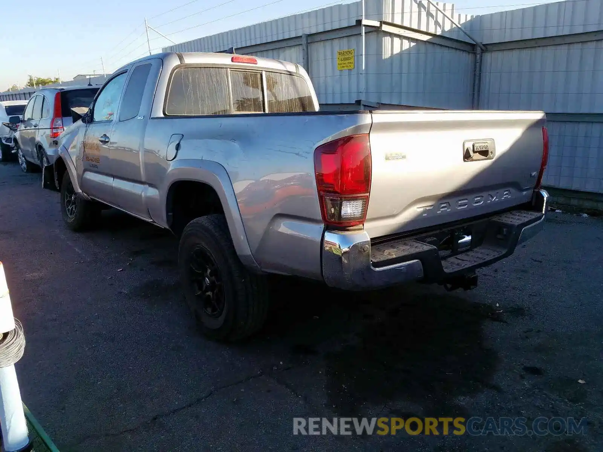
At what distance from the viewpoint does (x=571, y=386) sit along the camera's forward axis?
9.86ft

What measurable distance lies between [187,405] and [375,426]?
1112 mm

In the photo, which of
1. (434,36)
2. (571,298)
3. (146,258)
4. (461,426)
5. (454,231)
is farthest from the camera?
(434,36)

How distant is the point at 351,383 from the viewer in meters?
3.06

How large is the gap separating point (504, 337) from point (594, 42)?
5961 mm

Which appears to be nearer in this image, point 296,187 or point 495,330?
point 296,187

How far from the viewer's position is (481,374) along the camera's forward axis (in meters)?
3.15

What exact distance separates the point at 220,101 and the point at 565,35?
610cm

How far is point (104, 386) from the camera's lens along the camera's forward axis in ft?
10.1

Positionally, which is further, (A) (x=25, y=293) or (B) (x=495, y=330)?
(A) (x=25, y=293)

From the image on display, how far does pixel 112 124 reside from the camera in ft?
15.8

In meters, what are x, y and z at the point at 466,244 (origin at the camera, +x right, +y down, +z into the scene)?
(1.11, 0.13, 3.27)

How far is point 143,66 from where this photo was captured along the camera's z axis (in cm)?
445

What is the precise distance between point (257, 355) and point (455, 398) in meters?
1.35

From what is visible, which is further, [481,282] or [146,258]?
[146,258]

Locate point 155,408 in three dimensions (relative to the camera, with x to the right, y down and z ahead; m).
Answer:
(-0.87, 1.08, 2.86)

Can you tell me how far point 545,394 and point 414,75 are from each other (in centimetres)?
672

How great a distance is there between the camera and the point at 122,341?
144 inches

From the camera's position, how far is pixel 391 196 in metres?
2.73

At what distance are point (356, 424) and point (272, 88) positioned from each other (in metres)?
3.32

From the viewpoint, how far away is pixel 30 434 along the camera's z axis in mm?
2355

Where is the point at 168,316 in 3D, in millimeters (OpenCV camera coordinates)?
(-1118, 759, 4066)

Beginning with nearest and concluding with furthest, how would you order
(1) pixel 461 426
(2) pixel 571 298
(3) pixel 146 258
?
(1) pixel 461 426 → (2) pixel 571 298 → (3) pixel 146 258
